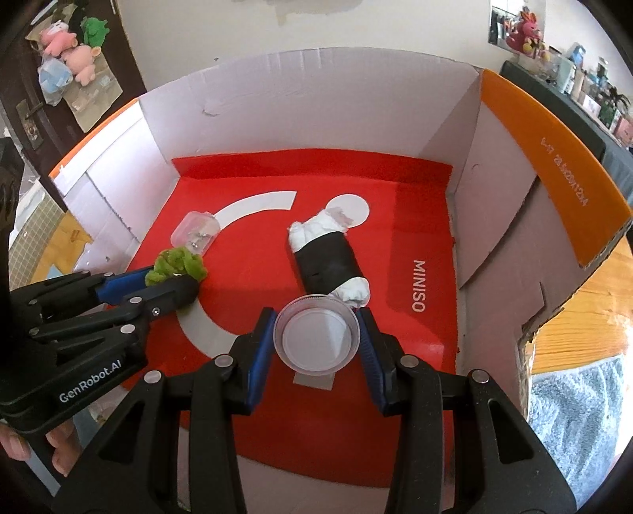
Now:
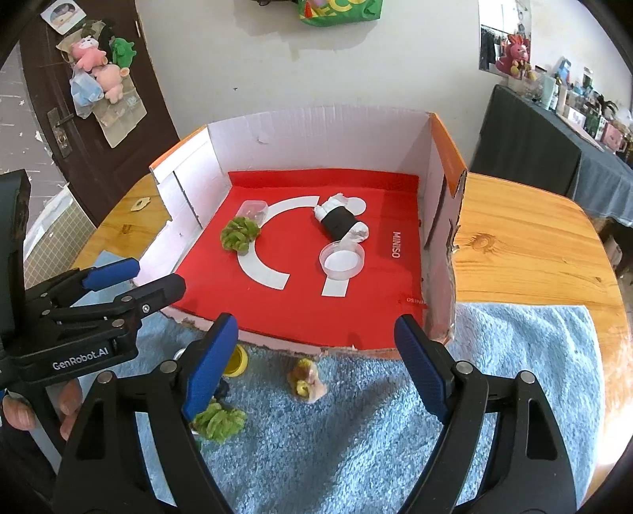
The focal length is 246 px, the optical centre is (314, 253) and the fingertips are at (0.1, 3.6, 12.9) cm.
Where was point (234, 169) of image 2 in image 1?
[178, 154]
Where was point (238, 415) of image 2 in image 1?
out of view
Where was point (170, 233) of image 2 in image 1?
[92, 258]
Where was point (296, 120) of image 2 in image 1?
[257, 75]
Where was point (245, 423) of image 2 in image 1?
out of view
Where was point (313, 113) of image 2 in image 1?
[284, 62]
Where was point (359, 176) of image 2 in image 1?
[360, 161]
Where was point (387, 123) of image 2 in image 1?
[408, 78]
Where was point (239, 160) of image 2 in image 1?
[185, 140]
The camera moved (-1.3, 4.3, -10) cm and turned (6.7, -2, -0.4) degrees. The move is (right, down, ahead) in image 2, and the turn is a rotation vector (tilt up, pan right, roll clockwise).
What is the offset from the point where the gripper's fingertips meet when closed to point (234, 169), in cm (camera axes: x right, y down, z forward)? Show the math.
In image 1: (178, 154)
Lens distortion: too large to triangulate
Estimated depth ≈ 31.6 cm
Right of the camera ≈ -11.2 cm
Down from the camera ≈ -11.8 cm
From the fingertips = (right, down, depth) − fingertips = (-11.2, -11.8, 31.6) − (0.1, 3.6, 12.9) = (-11.3, -15.4, 18.7) cm
Between the fingers? no
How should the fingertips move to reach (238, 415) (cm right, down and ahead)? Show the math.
In image 1: out of view, so can't triangulate
Estimated depth ≈ 14.3 cm
Right of the camera ≈ -5.5 cm
Down from the camera ≈ 11.8 cm
From the fingertips = (right, down, depth) − fingertips = (-5.5, 11.8, 14.3) − (0.1, 3.6, 12.9) = (-5.6, 8.2, 1.4) cm
Between the fingers? no
